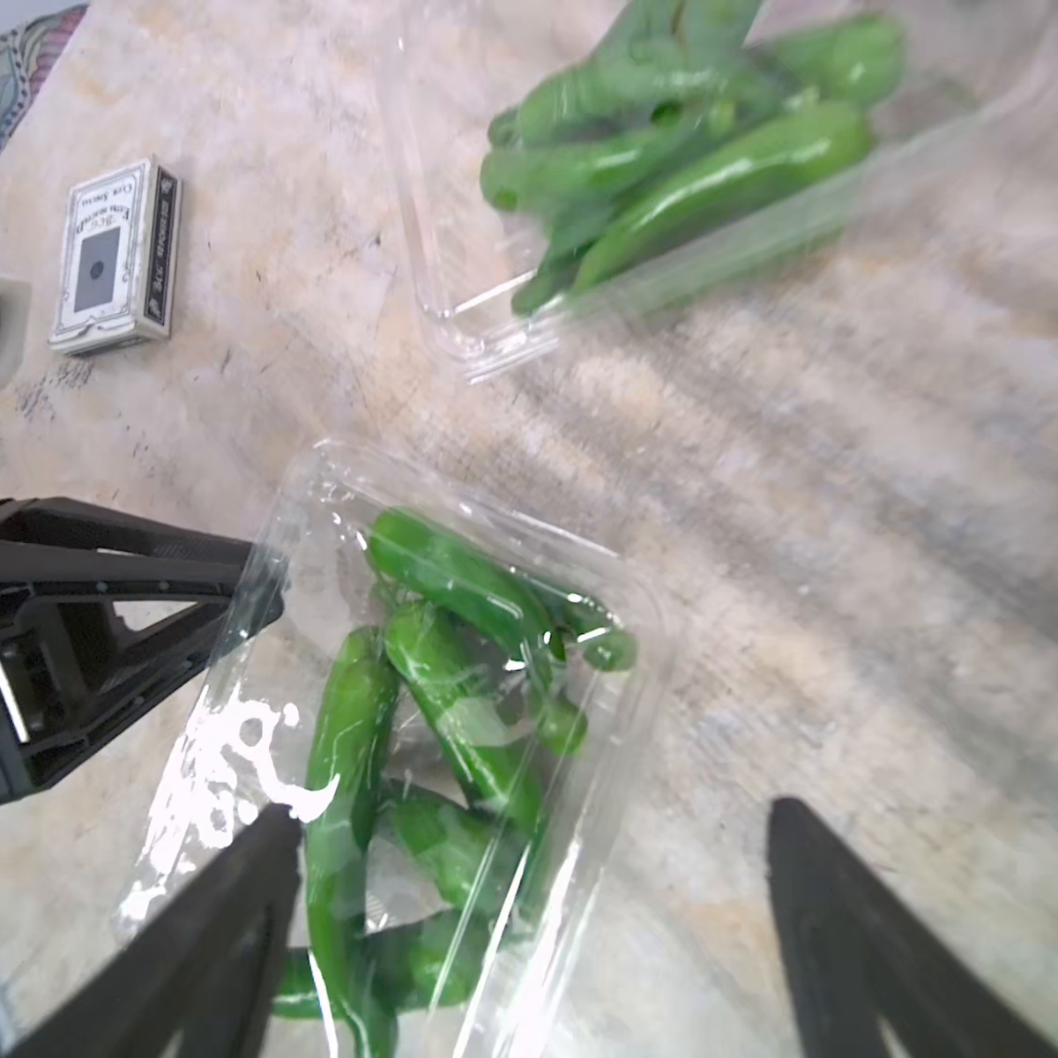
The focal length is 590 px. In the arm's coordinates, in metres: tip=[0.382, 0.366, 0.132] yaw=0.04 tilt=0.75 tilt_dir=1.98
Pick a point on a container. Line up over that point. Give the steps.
Container: at (242, 751)
Spot straight below the gripper: (641, 745)
Offset right in the picture ~ -0.171 m
Offset up in the picture ~ -0.011 m
Picture right, in the arm's axes = (cos(yaw), sin(yaw)) = (cos(0.04), sin(0.04)) = (0.999, 0.040)
Picture up, in the arm's axes = (-sin(yaw), cos(yaw)) = (-0.040, 0.999)
Move = offset right * picture right + offset up * picture up = -0.171 * (0.999, 0.040) + (-0.011) * (-0.040, 0.999) = (-0.170, -0.018) m
Goal = tip + move = (0.382, 0.366) + (-0.170, -0.018) = (0.212, 0.348) m
Length of the move = sqrt((-0.170)**2 + (-0.018)**2) = 0.171 m
Lined up before moving (within 0.02 m)? 0.171 >= 0.02, so no
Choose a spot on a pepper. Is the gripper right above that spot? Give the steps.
Pepper: at (812, 141)
Spot straight below the gripper: (641, 745)
Offset right in the picture ~ 0.060 m
Offset up in the picture ~ 0.156 m
Picture right, in the arm's axes = (cos(yaw), sin(yaw)) = (cos(0.04), sin(0.04)) = (0.999, 0.040)
Picture up, in the arm's axes = (-sin(yaw), cos(yaw)) = (-0.040, 0.999)
Move = offset right * picture right + offset up * picture up = 0.060 * (0.999, 0.040) + 0.156 * (-0.040, 0.999) = (0.054, 0.158) m
Goal = tip + move = (0.382, 0.366) + (0.054, 0.158) = (0.436, 0.524) m
Length of the move = sqrt(0.054**2 + 0.158**2) = 0.167 m
Lined up (within 0.02 m)? 0.167 >= 0.02, so no
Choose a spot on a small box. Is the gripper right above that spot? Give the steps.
Small box: at (124, 207)
Spot straight below the gripper: (641, 745)
Offset right in the picture ~ -0.251 m
Offset up in the picture ~ 0.233 m
Picture right, in the arm's axes = (cos(yaw), sin(yaw)) = (cos(0.04), sin(0.04)) = (0.999, 0.040)
Picture up, in the arm's axes = (-sin(yaw), cos(yaw)) = (-0.040, 0.999)
Move = offset right * picture right + offset up * picture up = -0.251 * (0.999, 0.040) + 0.233 * (-0.040, 0.999) = (-0.260, 0.223) m
Goal = tip + move = (0.382, 0.366) + (-0.260, 0.223) = (0.122, 0.589) m
Length of the move = sqrt((-0.260)**2 + 0.223**2) = 0.343 m
Lined up (within 0.02 m)? 0.343 >= 0.02, so no
